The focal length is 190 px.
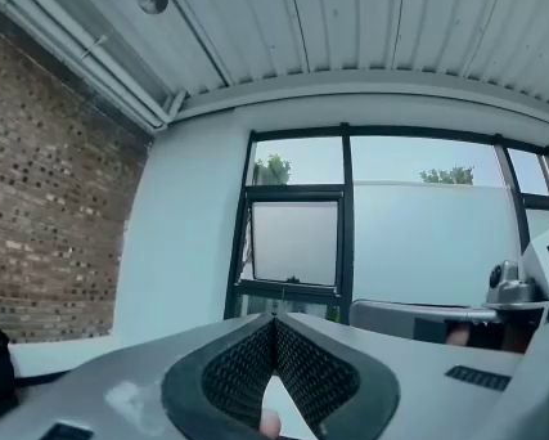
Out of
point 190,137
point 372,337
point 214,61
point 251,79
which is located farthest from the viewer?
point 190,137

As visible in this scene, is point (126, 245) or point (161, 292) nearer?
point (161, 292)

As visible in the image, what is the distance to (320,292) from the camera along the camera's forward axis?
1356 millimetres

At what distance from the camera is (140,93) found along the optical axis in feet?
4.122

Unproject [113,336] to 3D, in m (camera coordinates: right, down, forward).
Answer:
(-1.558, 1.141, 1.392)

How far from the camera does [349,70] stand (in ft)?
4.394

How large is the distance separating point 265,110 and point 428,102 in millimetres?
1440

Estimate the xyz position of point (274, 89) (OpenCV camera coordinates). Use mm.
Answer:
(3, -1121, 1479)

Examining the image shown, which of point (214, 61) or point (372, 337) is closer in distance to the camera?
point (372, 337)

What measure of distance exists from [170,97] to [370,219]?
7.440 feet

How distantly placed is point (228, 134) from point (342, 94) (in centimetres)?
106.1

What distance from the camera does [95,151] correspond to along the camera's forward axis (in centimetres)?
129.0

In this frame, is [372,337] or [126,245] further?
[126,245]

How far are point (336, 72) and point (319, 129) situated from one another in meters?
0.540

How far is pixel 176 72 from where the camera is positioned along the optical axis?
1.449 meters

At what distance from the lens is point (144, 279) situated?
4.766 feet

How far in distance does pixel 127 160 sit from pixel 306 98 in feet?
5.995

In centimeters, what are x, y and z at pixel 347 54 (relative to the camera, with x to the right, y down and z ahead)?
(58.5, -130.9, 120.8)

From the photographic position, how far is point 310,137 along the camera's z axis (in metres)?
1.798

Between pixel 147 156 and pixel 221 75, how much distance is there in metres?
1.176

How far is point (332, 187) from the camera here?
4.946 ft

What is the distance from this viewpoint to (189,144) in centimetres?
172.7

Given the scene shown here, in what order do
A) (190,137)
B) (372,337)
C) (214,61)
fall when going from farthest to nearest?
(190,137), (214,61), (372,337)
